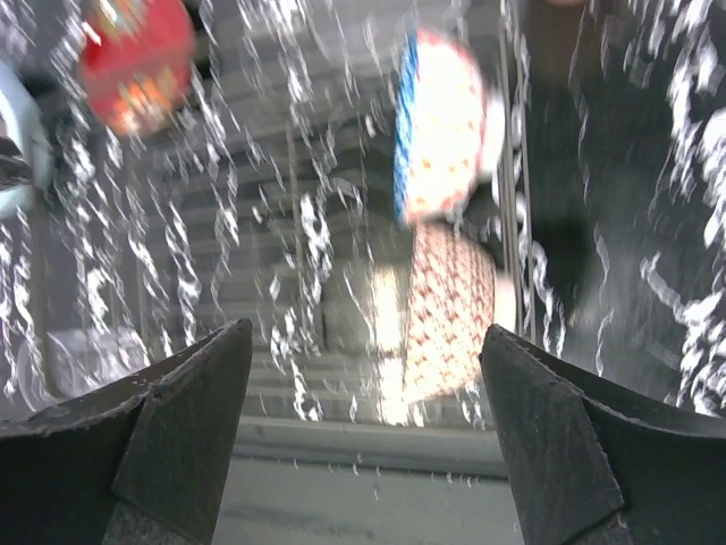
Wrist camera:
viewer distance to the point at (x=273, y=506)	43.2 cm
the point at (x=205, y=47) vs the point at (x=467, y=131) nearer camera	the point at (x=467, y=131)
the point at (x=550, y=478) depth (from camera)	9.3 cm
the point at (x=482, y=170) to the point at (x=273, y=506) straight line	37.3 cm
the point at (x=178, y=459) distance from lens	9.4 cm
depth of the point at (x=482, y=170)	24.9 cm
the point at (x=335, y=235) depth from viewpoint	40.0 cm
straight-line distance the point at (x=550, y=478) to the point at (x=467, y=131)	18.7 cm
